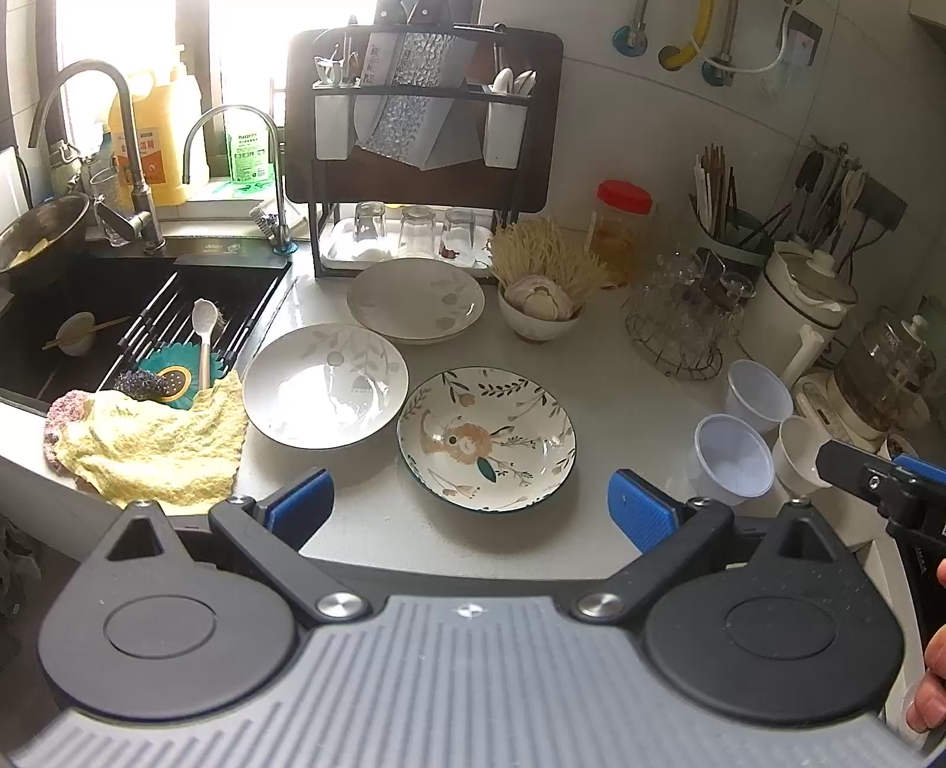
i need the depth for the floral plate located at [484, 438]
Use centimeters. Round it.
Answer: 46
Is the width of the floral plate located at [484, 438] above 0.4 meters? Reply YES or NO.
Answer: NO
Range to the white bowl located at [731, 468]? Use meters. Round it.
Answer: 0.48
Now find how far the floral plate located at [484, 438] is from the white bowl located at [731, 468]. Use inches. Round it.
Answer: 13
